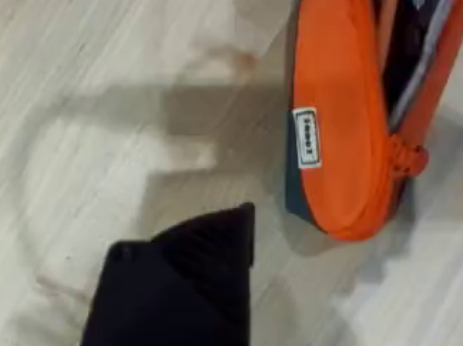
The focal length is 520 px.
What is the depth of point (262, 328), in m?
0.365
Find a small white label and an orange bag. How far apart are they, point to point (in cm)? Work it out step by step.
Small white label: at (305, 114), depth ~ 32.6 cm
Orange bag: at (362, 106), depth ~ 29.0 cm
Gap across the image ~ 2.8 cm
Depth gap = 32.6 - 29.0 = 3.6 cm
Total distance = sqrt(gap across the image**2 + depth gap**2) = sqrt(2.8**2 + 3.6**2) = 4.6 cm
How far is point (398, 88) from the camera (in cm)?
30.8
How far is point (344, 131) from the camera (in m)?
0.302
